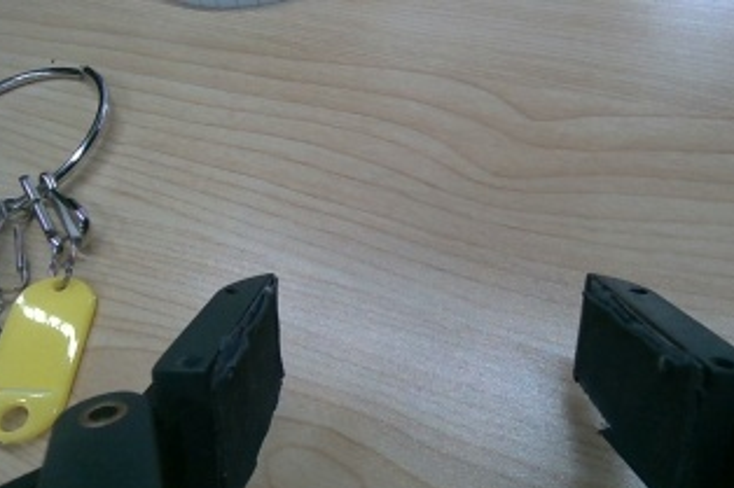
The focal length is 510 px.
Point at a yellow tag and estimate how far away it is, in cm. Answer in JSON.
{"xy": [26, 386], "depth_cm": 13.3}
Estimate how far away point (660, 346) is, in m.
0.071
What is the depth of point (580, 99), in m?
0.158
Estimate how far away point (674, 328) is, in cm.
7.3
